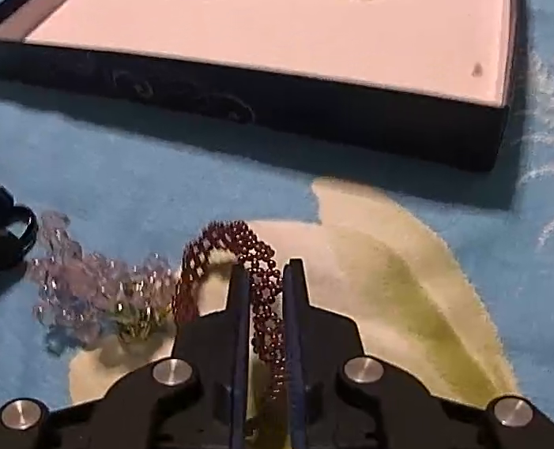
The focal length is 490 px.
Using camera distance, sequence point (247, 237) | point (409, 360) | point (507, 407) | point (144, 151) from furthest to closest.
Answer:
point (144, 151)
point (247, 237)
point (409, 360)
point (507, 407)

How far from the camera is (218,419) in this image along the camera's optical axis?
7.6 cm

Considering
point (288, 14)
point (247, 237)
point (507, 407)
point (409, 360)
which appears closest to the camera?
point (507, 407)

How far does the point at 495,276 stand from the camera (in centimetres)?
14.2

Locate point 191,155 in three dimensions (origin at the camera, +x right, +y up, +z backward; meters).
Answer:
(-0.034, 0.028, -0.192)

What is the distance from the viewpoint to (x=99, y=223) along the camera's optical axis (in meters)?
0.18

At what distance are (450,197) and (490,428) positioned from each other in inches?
4.18

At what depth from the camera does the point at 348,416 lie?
0.256ft

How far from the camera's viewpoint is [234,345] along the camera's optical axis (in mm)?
96

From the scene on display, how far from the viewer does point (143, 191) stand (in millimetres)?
185

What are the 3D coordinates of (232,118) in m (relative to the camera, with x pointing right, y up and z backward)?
(-0.018, 0.044, -0.198)

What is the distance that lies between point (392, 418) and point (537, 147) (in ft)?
0.46

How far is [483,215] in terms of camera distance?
15.6 cm

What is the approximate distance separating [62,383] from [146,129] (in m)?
0.12

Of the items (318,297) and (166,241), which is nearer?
(318,297)

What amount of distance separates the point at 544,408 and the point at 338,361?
74 millimetres

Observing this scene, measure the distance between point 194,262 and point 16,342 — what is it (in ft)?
0.24

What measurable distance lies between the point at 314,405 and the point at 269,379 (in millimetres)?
54

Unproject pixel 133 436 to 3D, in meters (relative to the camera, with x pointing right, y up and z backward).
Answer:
(-0.021, -0.033, -0.066)

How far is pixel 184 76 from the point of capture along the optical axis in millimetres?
187

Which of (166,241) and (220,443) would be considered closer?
(220,443)

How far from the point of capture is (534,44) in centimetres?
20.2

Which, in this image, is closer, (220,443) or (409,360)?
(220,443)
